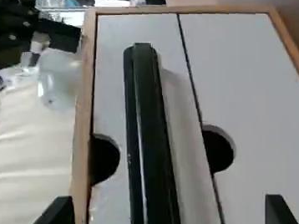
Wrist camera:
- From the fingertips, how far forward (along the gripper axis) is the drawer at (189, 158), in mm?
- 73 millimetres from the fingertips.
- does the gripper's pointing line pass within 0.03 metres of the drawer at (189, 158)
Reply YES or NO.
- YES
